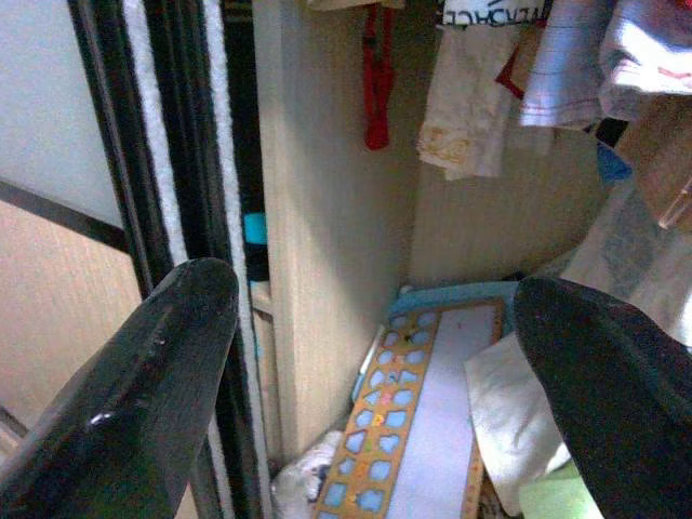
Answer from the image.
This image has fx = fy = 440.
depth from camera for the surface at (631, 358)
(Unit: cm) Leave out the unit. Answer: 6.5
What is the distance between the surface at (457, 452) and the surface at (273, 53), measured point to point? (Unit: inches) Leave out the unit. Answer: 19.4
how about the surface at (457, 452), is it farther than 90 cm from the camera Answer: no
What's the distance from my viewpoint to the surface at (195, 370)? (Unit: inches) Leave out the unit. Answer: 2.9
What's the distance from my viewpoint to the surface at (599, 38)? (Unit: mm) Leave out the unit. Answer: 188
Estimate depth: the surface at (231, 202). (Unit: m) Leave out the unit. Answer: 0.296
